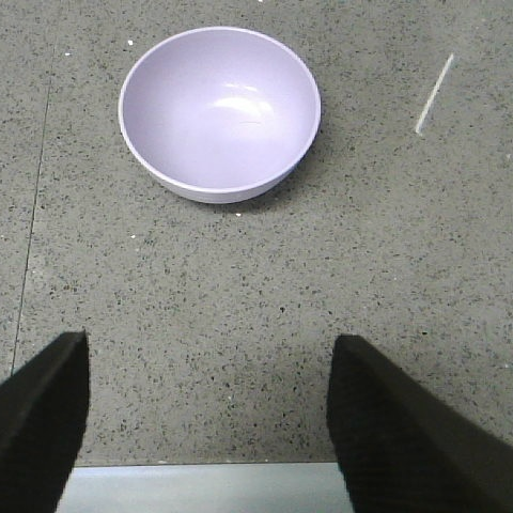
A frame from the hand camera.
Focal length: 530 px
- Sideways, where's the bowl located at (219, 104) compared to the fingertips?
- Right 0.007 metres
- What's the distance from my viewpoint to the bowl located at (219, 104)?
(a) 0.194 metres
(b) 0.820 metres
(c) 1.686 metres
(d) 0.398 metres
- (d)
